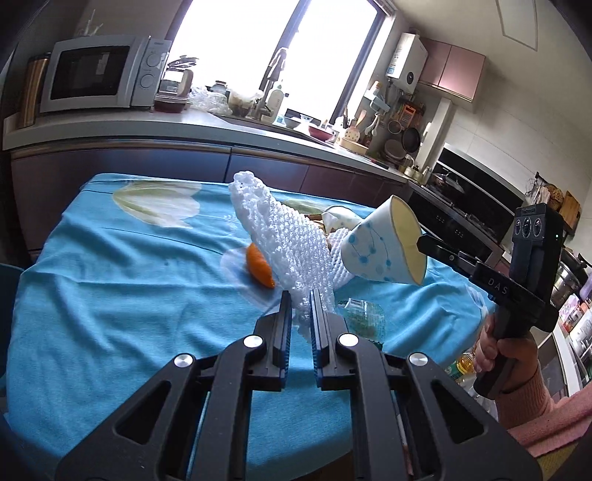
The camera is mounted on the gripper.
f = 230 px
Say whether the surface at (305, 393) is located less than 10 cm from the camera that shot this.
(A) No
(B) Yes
A
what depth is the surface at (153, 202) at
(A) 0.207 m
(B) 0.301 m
B
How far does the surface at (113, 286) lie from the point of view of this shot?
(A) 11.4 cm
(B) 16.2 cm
B
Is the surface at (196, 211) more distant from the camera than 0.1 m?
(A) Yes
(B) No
A
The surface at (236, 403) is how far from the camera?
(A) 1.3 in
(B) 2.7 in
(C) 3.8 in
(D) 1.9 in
D
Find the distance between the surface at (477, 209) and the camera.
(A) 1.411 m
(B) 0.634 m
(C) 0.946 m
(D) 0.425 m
A
